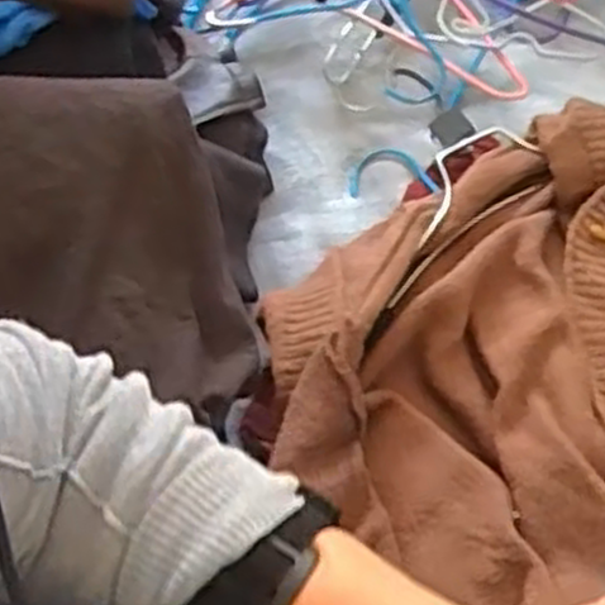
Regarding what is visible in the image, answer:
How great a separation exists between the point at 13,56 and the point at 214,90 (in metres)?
0.154

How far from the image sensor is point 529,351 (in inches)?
26.51

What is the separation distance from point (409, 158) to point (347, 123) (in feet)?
0.198

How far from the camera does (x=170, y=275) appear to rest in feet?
2.047

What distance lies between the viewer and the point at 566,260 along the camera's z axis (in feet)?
2.299

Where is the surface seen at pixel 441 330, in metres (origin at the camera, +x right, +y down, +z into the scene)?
(0.092, 0.018, 0.665)

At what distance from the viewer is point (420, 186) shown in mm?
776

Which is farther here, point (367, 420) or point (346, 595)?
point (367, 420)

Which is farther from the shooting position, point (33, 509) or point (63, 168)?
point (63, 168)

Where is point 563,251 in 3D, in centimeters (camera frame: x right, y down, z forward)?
(18.9, -3.7, 71.7)

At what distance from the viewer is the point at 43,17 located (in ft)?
2.214

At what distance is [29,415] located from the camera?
0.365m

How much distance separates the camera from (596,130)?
2.343ft

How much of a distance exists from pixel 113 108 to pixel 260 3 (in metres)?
0.275

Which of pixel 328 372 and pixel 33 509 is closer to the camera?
pixel 33 509

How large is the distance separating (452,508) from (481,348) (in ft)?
0.346

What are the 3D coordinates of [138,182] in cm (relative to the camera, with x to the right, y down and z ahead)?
(-10.2, -7.5, 62.2)

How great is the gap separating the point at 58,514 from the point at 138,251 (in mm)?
262

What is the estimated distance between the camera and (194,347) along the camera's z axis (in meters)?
0.630

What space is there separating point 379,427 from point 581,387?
136mm

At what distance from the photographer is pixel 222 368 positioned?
62.9 centimetres
